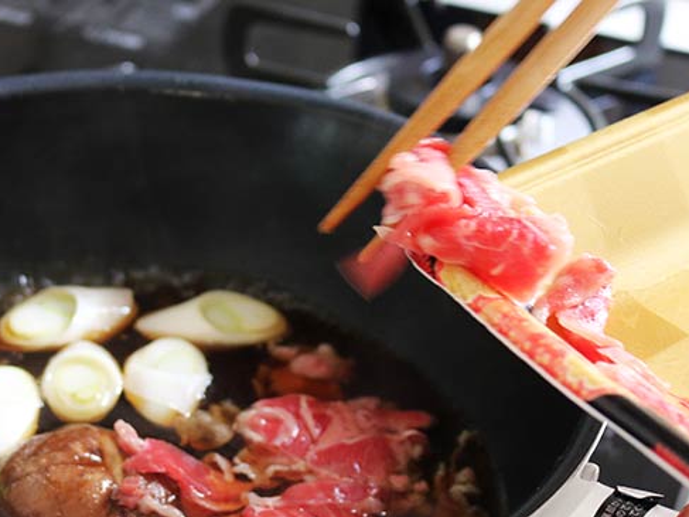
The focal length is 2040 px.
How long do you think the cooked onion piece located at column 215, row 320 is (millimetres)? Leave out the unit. 48
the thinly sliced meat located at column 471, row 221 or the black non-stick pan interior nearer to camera thinly sliced meat
